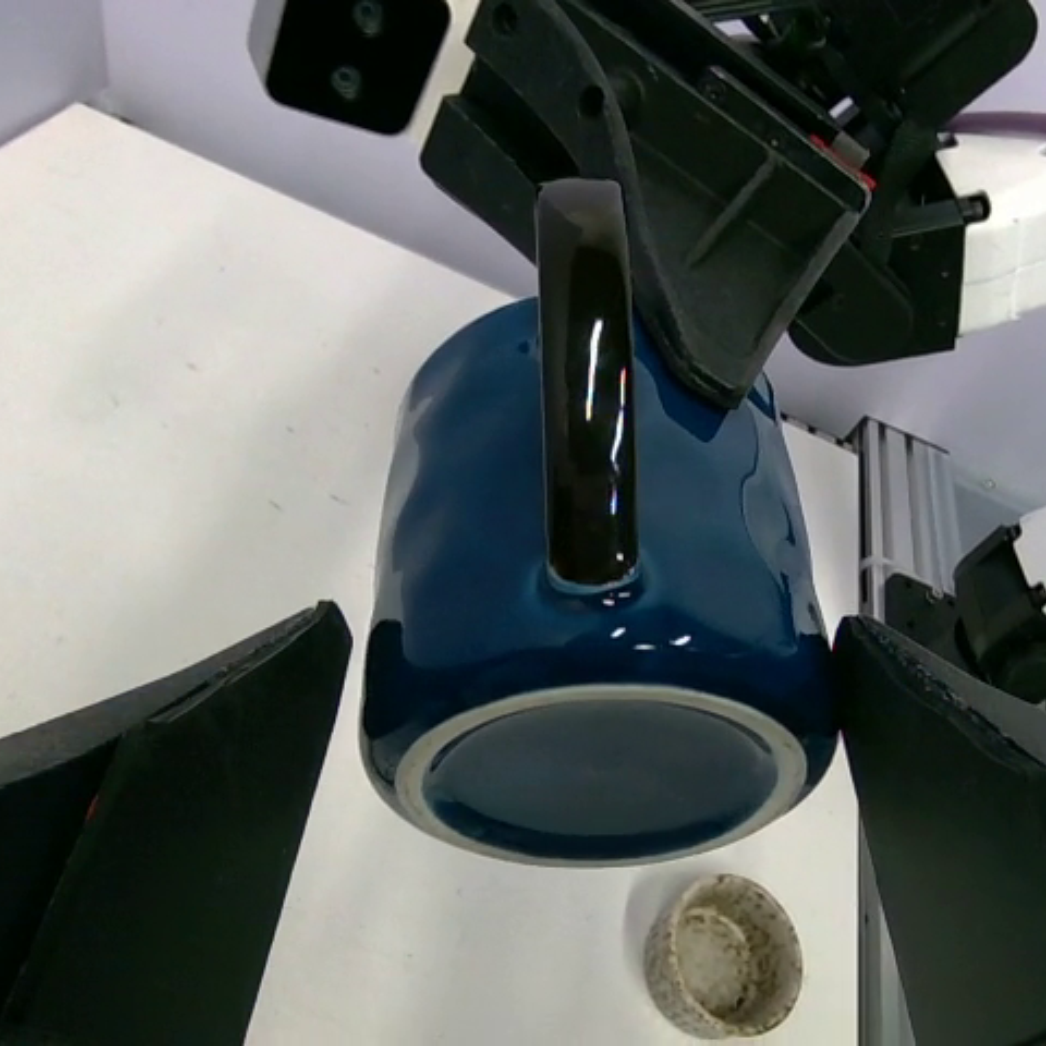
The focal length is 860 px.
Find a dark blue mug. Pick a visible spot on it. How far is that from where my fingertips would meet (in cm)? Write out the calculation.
Where the fingertips would meet: pixel (586, 630), depth ≈ 14.9 cm
Dark blue mug: pixel (602, 654), depth ≈ 11.4 cm
Ahead = object depth - fingertip depth = 11.4 - 14.9 = -3.5 cm
Right of the fingertips ≈ 0.4 cm
Down from the fingertips ≈ -0.1 cm
Distance = sqrt(ahead^2 + right^2 + down^2) = sqrt((-3.5)^2 + 0.4^2 + (-0.1)^2) = 3.5 cm
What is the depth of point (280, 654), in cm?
12.3
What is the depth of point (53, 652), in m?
0.409
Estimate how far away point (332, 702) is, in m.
0.145
